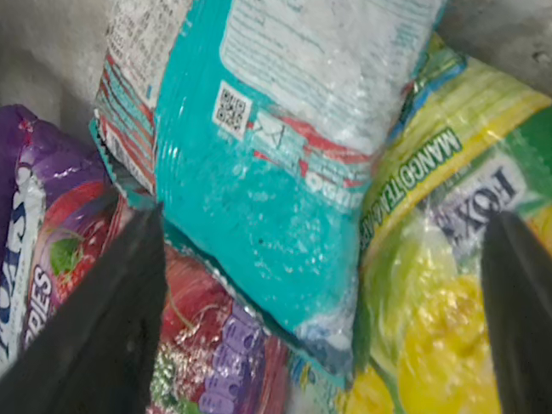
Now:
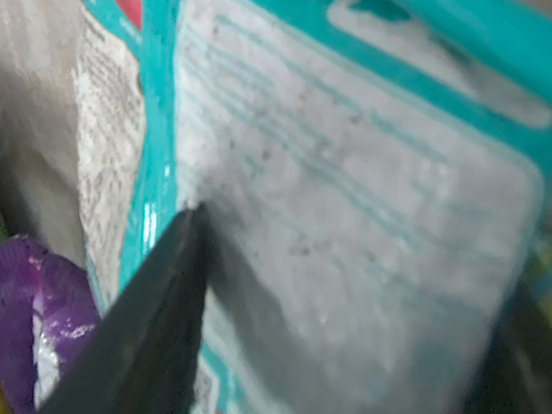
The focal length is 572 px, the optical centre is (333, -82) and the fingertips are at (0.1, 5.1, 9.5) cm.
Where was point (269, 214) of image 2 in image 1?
out of view
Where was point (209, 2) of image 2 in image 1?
out of view
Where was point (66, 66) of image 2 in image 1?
out of view
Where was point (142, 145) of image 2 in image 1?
out of view
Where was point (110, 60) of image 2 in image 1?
out of view
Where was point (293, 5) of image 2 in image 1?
out of view
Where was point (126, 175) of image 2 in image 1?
[179, 3]
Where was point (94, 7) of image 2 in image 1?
out of view
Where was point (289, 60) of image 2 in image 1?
out of view
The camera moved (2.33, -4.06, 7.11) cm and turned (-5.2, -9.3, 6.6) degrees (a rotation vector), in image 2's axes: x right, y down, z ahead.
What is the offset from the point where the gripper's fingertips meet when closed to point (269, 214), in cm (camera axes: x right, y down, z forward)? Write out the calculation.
In image 1: out of view, so can't triangulate
Depth by eye ≈ 8.2 cm
Right of the camera ≈ -0.9 cm
Down from the camera ≈ 4.0 cm
Offset = (right, down, depth) − fingertips = (-0.9, 4.0, 8.2) − (0.1, 5.1, 9.5) = (-1.0, -1.1, -1.3) cm
Would closing now pinch that exact spot? maybe
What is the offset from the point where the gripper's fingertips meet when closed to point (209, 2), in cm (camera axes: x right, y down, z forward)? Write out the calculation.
In image 1: out of view, so can't triangulate
Depth by eye ≈ 8.9 cm
Right of the camera = (x − centre x) × depth / focal length = (209 − 333) × 8.9 / 572 = -1.9 cm
Down from the camera = (y − centre y) × depth / focal length = (2 − (-82)) × 8.9 / 572 = 1.3 cm
Offset = (right, down, depth) − fingertips = (-1.9, 1.3, 8.9) − (0.1, 5.1, 9.5) = (-2.0, -3.8, -0.6) cm
Would closing now pinch that exact spot? no
